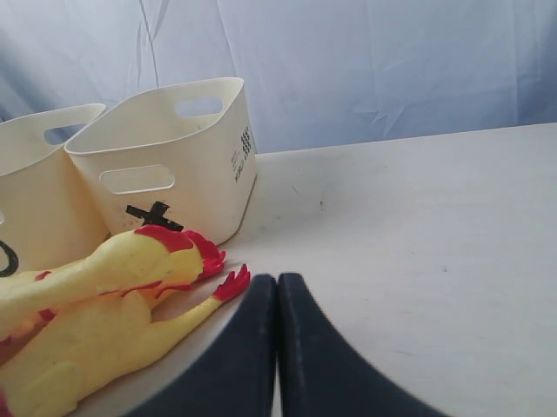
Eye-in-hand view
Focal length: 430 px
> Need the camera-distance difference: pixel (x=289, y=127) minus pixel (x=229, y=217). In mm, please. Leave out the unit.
326
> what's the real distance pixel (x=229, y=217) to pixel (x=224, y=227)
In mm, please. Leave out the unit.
13
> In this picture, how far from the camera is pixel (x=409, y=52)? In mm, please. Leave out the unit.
714
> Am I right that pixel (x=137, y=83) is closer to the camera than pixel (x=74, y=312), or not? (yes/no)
no
